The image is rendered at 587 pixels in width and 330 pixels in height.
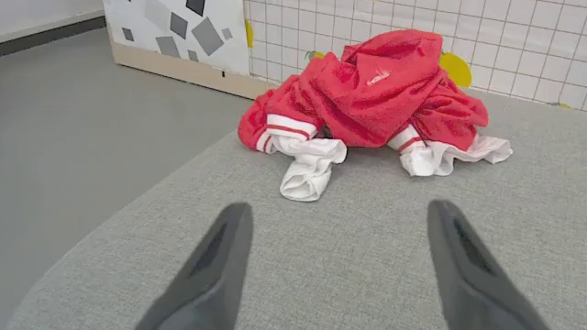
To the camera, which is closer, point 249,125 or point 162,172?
point 249,125

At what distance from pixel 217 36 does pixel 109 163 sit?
0.48 m

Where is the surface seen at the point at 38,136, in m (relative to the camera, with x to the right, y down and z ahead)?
(-0.648, -0.074, 1.171)

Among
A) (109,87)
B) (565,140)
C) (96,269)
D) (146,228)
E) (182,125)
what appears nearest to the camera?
(96,269)

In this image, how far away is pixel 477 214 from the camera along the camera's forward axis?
0.31m

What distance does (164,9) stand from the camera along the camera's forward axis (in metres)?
1.35

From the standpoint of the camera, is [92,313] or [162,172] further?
[162,172]

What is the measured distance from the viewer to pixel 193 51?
1376mm

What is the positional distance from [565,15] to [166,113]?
1.00 meters

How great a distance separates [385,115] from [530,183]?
0.414ft

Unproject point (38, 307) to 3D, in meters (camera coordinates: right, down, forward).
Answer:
(-0.159, 0.089, 0.282)

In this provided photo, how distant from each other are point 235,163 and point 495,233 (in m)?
0.22

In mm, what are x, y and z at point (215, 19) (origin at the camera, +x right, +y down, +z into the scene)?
(-213, -407, 1278)

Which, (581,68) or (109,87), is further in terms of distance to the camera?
(109,87)

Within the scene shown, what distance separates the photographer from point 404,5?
1.00m

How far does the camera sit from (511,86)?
0.96 m

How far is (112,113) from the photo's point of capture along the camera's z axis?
1.28 metres

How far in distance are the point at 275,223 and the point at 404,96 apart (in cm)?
13.5

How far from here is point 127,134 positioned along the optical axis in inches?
46.55

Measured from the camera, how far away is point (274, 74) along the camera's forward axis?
126.8 centimetres

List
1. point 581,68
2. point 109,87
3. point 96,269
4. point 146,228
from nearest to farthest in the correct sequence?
point 96,269 → point 146,228 → point 581,68 → point 109,87

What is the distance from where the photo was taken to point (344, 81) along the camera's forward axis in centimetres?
37.0

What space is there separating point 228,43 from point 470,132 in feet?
3.43
